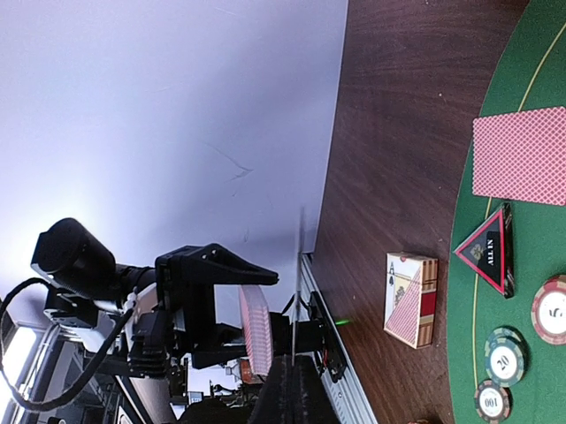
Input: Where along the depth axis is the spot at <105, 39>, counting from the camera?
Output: 424 mm
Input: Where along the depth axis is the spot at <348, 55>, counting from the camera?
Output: 451 mm
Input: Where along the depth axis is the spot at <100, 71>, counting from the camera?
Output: 450 mm
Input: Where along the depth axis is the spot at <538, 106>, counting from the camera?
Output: 145 mm
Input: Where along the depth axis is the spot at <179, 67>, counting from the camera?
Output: 479 mm
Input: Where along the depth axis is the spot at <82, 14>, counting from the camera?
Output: 388 mm
